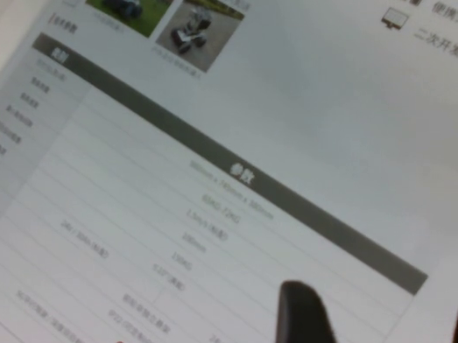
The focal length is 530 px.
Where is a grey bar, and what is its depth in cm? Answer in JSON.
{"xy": [340, 234], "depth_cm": 18.1}
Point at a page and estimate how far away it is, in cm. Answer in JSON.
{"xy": [207, 131], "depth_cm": 20.0}
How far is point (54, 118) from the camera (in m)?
0.22
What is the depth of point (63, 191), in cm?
21.2
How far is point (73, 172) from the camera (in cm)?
21.3
